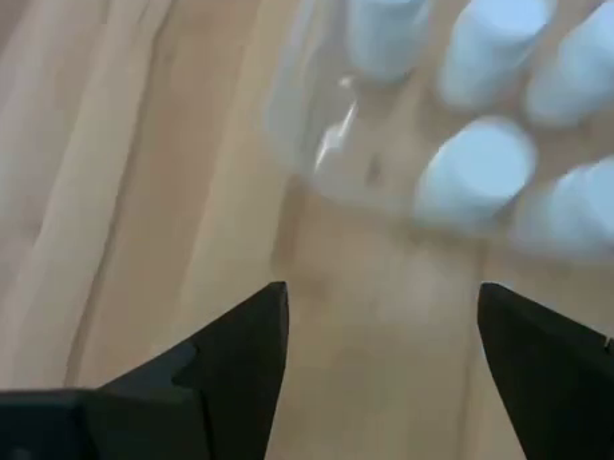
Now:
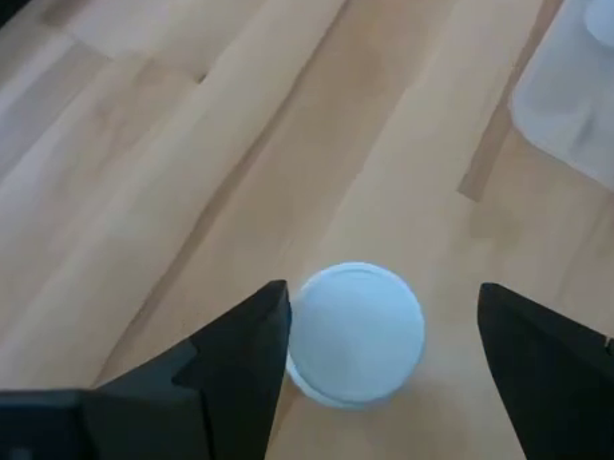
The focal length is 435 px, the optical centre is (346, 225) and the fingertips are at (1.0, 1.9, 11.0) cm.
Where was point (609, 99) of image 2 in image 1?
[390, 133]
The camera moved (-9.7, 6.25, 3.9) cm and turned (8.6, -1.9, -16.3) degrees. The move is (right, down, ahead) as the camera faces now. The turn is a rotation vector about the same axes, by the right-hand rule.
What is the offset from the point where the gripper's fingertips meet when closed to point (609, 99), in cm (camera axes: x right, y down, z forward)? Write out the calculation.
In image 1: (390, 133)
Lens distortion: small
Corrected for the turn = (390, 133) rotated by (-8.6, 1.9, 16.3) degrees = (418, 216)
Parallax in x = 418 - 609 = -191 px
Pixels from centre = 418 - 346 = 72 px
Depth = (focal length * move right - pixels from centre * move ahead) / parallax = (435 * (-9.7) - 72 * 3.9) / (-191) = (-4219.5 - 280.8) / (-191) = -4500.3 / (-191) = 23.6 cm
Right of the camera ~ 14.5 cm
Down from the camera ~ -6.9 cm
From the fingertips = (right, down, depth) - fingertips = (14.5, -6.9, 23.6) - (1.0, 1.9, 11.0) = (13.5, -8.8, 12.6) cm
Between the fingers? no
